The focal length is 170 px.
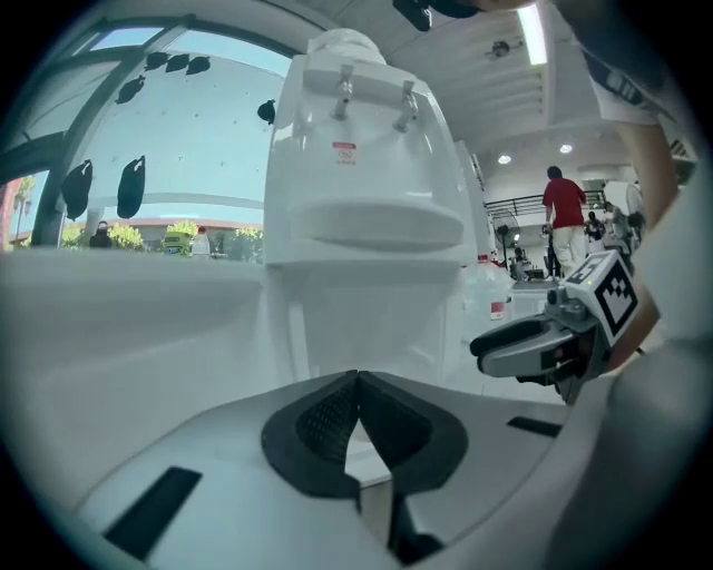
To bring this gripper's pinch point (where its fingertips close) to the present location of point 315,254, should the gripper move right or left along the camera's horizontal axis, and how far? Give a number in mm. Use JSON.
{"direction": "left", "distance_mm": 48}

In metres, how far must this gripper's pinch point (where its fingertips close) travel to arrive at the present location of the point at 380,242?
0.128

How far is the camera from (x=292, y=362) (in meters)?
0.201

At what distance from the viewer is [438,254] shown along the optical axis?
20.9cm

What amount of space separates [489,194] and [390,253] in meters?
8.433

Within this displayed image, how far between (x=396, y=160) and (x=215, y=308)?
301mm

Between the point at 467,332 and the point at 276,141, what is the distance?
1.117 m

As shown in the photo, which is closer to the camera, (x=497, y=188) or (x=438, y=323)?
(x=438, y=323)

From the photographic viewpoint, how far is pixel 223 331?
12.8cm

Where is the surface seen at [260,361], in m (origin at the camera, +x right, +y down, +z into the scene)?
(-0.102, 0.080, 0.159)

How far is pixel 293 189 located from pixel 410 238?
14.8 centimetres

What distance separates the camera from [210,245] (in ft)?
1.610

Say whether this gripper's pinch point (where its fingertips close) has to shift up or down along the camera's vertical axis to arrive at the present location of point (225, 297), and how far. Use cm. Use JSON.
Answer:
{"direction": "up", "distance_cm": 4.4}

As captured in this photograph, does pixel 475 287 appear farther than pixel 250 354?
Yes

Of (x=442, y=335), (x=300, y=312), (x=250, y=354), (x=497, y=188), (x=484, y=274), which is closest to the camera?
(x=250, y=354)

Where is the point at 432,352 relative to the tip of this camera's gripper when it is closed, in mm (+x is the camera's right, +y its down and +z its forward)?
(145, 75, 191)

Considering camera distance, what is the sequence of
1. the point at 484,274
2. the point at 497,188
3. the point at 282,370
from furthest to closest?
the point at 497,188 > the point at 484,274 > the point at 282,370

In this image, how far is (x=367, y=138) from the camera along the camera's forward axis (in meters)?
0.214

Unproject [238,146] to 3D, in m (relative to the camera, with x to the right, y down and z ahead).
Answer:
(-0.603, -0.737, 0.618)

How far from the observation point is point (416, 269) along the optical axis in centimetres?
24.0

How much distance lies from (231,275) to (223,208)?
79.1cm

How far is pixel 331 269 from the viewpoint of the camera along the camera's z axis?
8.02 inches

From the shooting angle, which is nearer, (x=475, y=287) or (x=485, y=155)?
(x=475, y=287)

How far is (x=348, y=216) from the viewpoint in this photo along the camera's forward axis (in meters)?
0.159

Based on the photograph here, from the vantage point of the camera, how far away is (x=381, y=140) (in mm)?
219

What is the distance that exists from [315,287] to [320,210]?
0.100 meters

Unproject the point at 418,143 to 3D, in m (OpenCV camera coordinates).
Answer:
(0.113, -0.255, 0.233)
